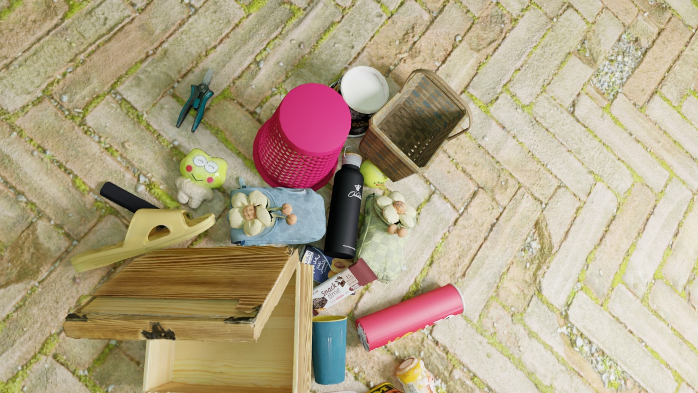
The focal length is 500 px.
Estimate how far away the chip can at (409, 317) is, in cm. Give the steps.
Edges: (358, 336), (462, 296)
Actual size parallel to the image plane ≈ 22.9 cm
Size in the image = √((462 − 358)² + (336 − 296)²) = 111 px
Distance = focal length × actual size ÷ size in the image = 500 × 22.9 ÷ 111 = 103.2 cm
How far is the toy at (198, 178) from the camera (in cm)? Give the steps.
Edges: (203, 150), (180, 203)
Actual size parallel to the image plane ≈ 11.4 cm
Size in the image = √((203 − 180)² + (203 − 150)²) = 58 px
Distance = focal length × actual size ÷ size in the image = 500 × 11.4 ÷ 58 = 98.3 cm
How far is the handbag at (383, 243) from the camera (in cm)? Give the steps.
Edges: (371, 194), (386, 282)
Actual size parallel to the image plane ≈ 18.3 cm
Size in the image = √((386 − 371)² + (282 − 194)²) = 89 px
Distance = focal length × actual size ÷ size in the image = 500 × 18.3 ÷ 89 = 102.8 cm
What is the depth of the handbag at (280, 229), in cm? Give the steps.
Edges: (230, 229), (326, 230)
Actual size parallel to the image plane ≈ 18.5 cm
Size in the image = √((326 − 230)² + (230 − 229)²) = 96 px
Distance = focal length × actual size ÷ size in the image = 500 × 18.5 ÷ 96 = 96.4 cm
